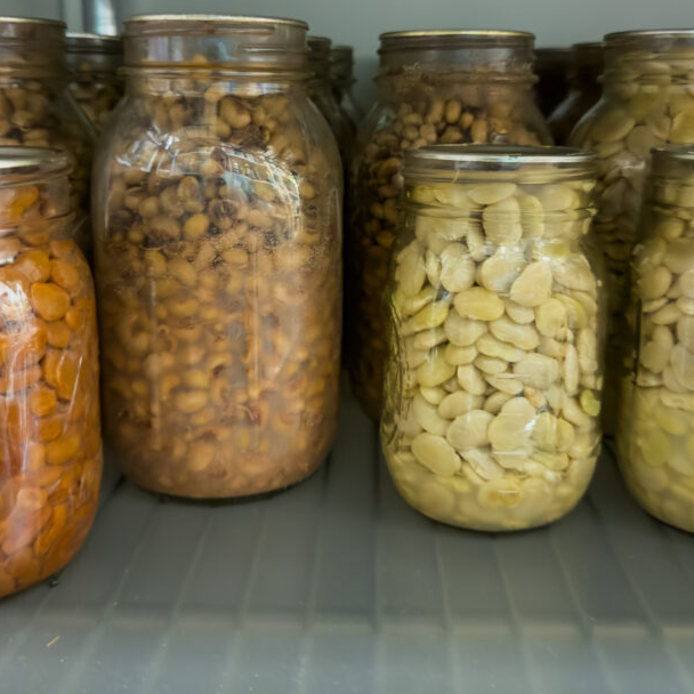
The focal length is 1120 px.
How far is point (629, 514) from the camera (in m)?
0.43
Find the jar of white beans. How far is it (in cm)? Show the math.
Location: (493, 336)
Opposite edges: (490, 527), (500, 150)
Size in the image = √((500 − 490)² + (527 − 150)²) = 377 px
True size ≈ 13.5 cm
Depth = focal length × true size / size in the image = 1120 × 13.5 / 377 = 40.1 cm
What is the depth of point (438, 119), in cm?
45.9
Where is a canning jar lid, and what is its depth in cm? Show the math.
Location: (498, 162)
Opposite edges: (404, 164), (596, 162)
Size in the image = √((596 − 404)² + (164 − 162)²) = 192 px
True size ≈ 6.6 cm
Depth = focal length × true size / size in the image = 1120 × 6.6 / 192 = 38.5 cm
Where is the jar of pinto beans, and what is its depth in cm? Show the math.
Location: (219, 258)
Opposite edges: (216, 19), (223, 497)
Size in the image = √((223 − 216)² + (497 − 19)²) = 478 px
True size ≈ 17.8 cm
Depth = focal length × true size / size in the image = 1120 × 17.8 / 478 = 41.7 cm
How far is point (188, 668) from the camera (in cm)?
35.0
